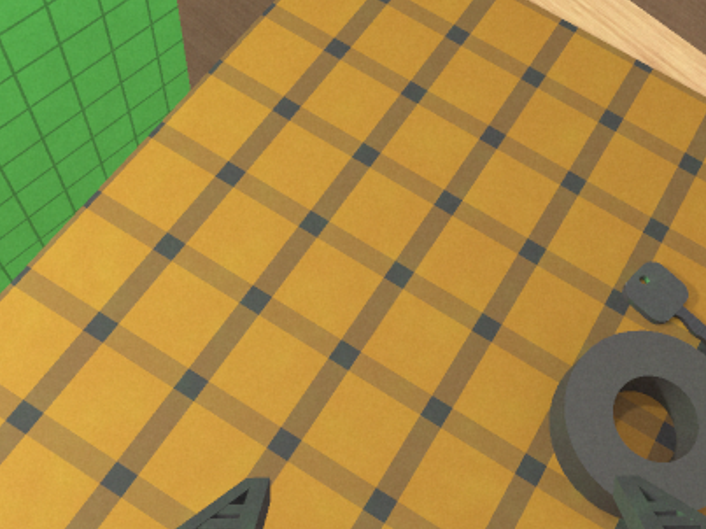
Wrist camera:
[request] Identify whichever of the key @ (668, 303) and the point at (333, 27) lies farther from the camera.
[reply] point at (333, 27)
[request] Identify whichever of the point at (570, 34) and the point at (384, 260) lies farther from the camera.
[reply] point at (570, 34)
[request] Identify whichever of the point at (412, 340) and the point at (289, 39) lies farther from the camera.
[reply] point at (289, 39)
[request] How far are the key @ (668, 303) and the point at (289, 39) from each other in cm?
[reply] 20.0
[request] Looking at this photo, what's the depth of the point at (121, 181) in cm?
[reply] 34.2
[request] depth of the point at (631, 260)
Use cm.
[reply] 34.5
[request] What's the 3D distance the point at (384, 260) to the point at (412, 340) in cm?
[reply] 3.6
